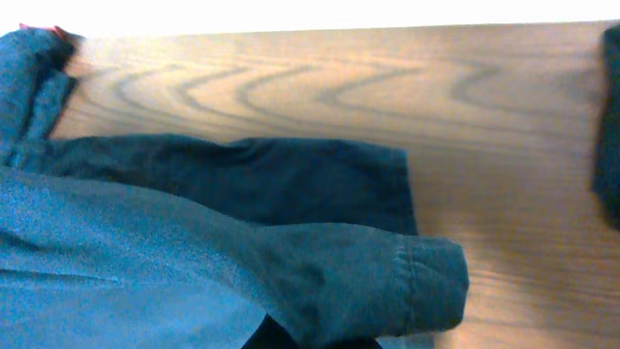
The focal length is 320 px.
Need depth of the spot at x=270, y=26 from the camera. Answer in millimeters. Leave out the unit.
413
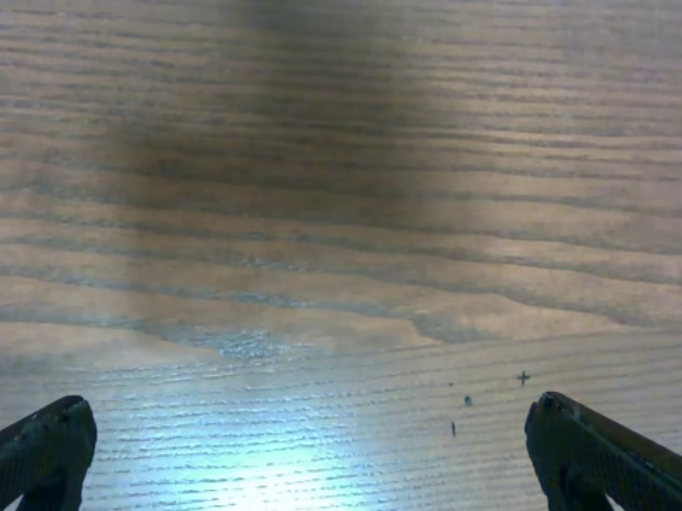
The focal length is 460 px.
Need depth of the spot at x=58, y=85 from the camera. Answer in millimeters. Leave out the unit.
172
